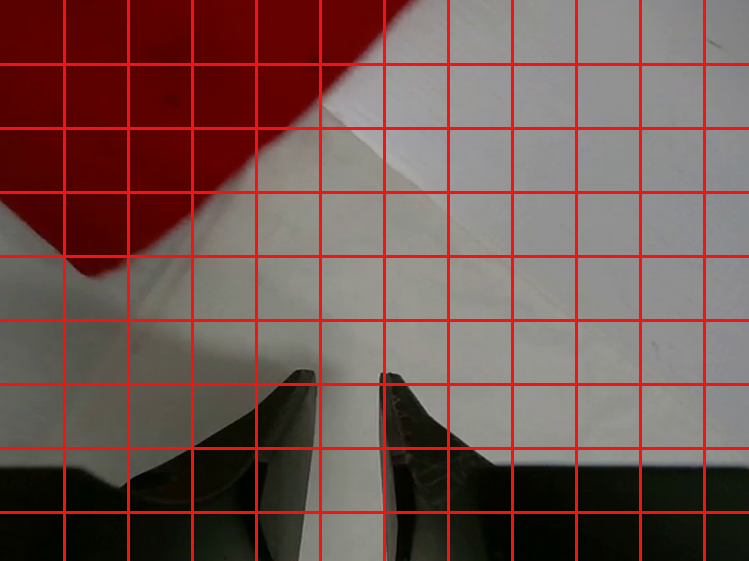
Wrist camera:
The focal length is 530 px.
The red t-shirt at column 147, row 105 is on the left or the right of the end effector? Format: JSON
{"value": "left"}
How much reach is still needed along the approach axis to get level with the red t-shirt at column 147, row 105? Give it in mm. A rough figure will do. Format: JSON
{"value_mm": 31}
